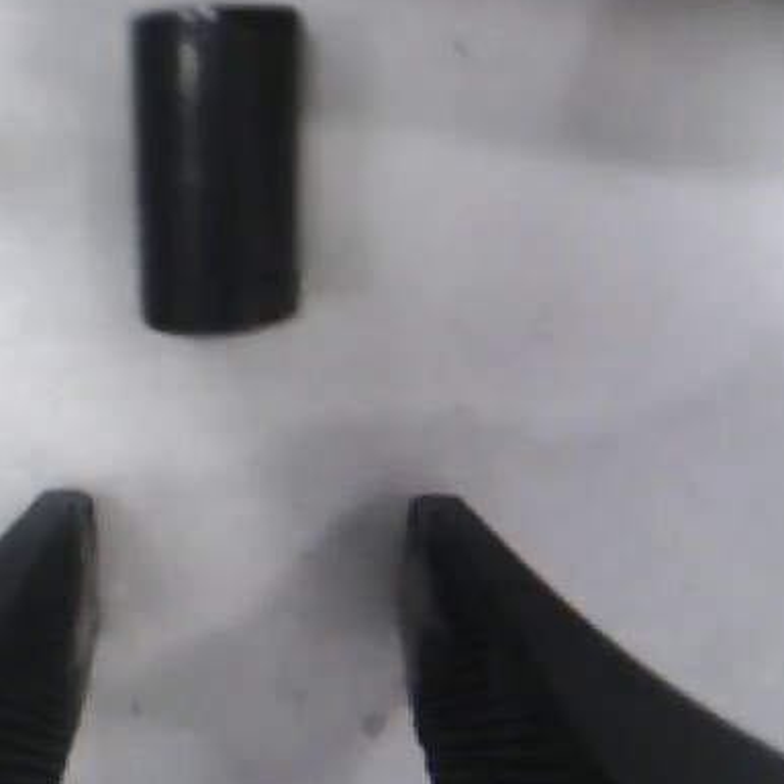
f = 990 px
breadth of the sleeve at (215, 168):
1.7 centimeters
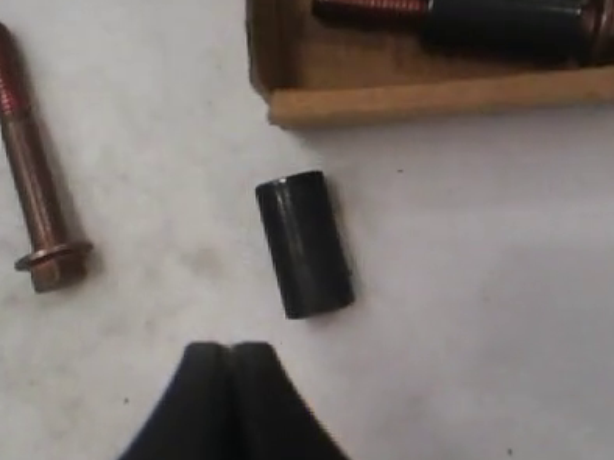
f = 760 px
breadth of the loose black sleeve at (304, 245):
1.7 centimeters
